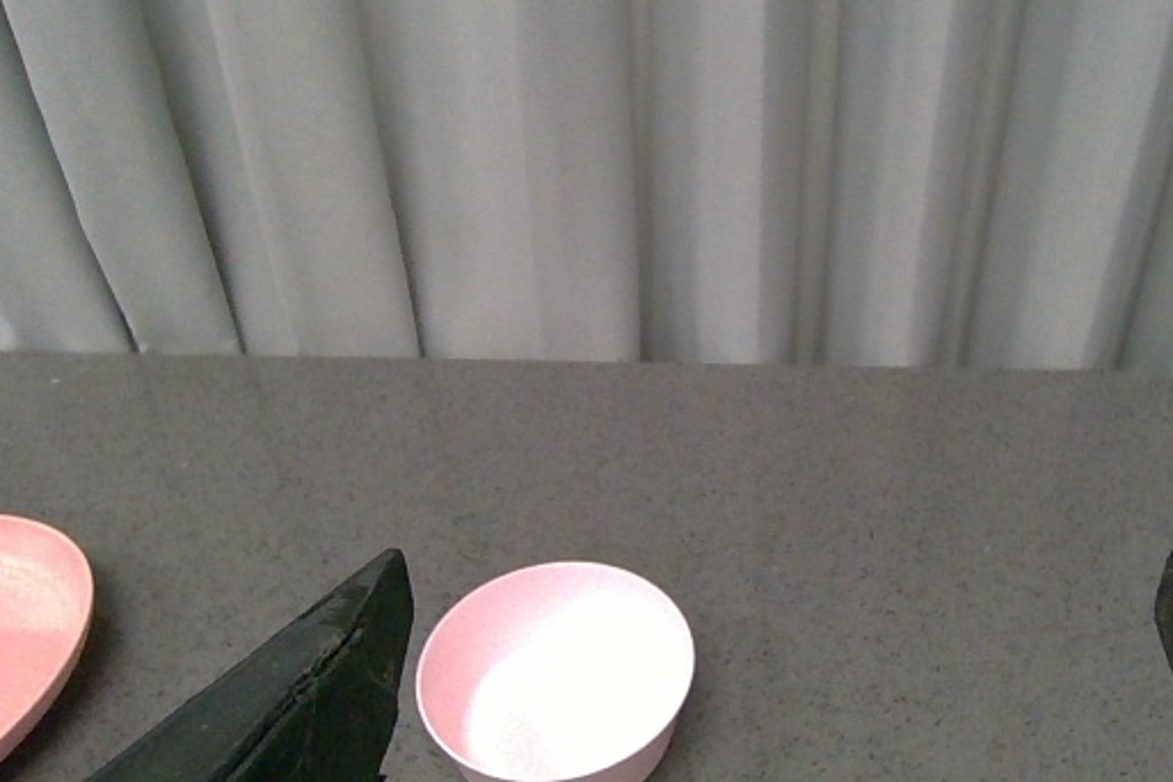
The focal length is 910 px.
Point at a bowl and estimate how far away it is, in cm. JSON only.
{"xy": [579, 780], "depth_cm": 35.7}
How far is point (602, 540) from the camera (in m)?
0.539
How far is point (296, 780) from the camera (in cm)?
7.6
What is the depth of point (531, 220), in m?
0.659
